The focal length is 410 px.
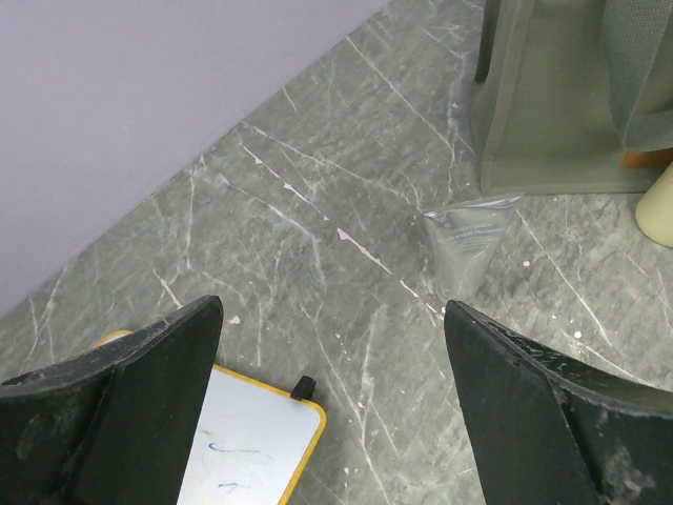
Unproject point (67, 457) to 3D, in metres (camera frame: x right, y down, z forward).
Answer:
(-0.044, 0.033, 0.067)

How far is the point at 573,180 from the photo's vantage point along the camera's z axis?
0.50 metres

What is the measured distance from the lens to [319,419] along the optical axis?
1.379 ft

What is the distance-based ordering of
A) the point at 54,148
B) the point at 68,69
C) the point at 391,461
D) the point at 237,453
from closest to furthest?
the point at 237,453 → the point at 391,461 → the point at 68,69 → the point at 54,148

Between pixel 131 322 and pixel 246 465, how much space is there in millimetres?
280

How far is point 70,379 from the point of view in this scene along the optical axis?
2.95 inches

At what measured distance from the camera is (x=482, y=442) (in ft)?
0.36

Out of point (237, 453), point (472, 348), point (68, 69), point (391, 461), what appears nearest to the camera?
point (472, 348)

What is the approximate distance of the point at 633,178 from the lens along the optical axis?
1.602 ft

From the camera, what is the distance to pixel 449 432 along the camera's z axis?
0.42 metres

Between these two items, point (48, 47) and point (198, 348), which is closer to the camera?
point (198, 348)

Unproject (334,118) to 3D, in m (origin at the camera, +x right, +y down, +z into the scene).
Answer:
(-0.001, -0.214, 0.641)

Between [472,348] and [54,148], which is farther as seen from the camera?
[54,148]

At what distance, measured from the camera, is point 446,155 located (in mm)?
573

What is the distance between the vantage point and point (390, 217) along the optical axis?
54.8 centimetres

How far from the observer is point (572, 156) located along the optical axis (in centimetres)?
46.7

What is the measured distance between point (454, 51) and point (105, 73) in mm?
510

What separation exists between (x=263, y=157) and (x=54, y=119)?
10.65 inches

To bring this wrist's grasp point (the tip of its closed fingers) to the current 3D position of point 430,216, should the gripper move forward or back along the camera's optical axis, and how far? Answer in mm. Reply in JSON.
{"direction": "forward", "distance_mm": 174}

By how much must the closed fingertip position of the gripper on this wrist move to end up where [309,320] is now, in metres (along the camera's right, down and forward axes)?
(-0.033, 0.061, 0.358)

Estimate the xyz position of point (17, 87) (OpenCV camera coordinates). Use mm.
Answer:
(-352, -185, 451)

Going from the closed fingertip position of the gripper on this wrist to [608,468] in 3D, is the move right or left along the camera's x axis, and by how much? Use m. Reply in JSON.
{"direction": "right", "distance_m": 0.039}

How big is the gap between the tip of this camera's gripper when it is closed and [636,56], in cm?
31.8

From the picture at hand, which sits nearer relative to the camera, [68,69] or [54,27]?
[54,27]

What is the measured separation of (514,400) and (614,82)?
35.6cm

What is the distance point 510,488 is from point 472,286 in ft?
1.17

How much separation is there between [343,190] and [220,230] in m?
0.18
